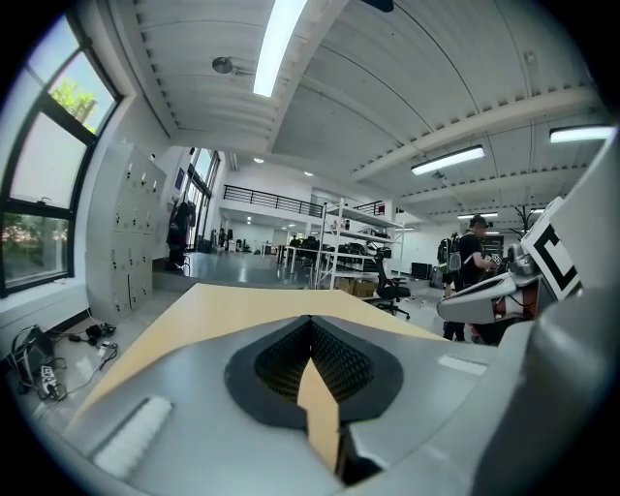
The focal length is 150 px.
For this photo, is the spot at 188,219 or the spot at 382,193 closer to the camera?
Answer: The spot at 188,219.
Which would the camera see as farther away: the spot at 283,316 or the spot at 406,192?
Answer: The spot at 406,192.
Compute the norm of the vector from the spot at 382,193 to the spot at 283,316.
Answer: 3.97m.
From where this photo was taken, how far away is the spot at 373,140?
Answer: 1.93m.
